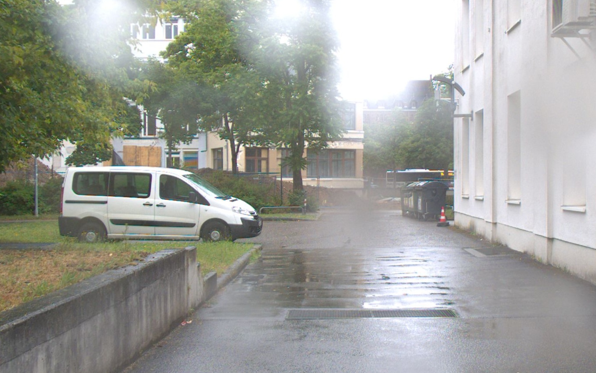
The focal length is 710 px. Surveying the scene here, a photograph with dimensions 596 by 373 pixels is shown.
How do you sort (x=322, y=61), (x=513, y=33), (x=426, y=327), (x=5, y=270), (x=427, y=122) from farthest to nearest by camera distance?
(x=427, y=122) → (x=322, y=61) → (x=513, y=33) → (x=426, y=327) → (x=5, y=270)

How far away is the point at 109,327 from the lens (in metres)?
5.59

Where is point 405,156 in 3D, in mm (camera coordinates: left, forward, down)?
(-11393, 75020, -3058)

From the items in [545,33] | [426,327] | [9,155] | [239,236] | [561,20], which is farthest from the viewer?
[239,236]

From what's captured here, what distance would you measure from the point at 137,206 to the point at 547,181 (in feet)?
31.7

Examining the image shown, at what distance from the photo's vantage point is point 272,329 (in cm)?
781

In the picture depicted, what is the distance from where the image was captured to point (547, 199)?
493 inches

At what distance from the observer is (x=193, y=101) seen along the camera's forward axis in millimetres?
34078

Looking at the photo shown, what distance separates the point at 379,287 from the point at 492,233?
7.01m

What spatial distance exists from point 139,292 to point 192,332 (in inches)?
58.4

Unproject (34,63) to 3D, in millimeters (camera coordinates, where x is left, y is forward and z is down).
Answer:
(2987, 8283, -1333)

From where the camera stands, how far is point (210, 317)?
8.52 m

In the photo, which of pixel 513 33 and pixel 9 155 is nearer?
pixel 9 155

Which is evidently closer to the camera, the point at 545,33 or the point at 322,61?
the point at 545,33

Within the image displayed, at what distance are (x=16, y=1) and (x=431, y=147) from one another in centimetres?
6717

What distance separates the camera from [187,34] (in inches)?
1698

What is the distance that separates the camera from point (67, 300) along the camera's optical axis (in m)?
5.23

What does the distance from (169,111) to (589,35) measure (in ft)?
91.8

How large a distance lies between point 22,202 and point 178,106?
318 inches

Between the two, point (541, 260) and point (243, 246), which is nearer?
point (541, 260)

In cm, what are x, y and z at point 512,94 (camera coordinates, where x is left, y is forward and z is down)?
(-473, 1537, -193)

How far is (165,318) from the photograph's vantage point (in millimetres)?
7344

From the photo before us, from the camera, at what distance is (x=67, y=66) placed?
27.2ft
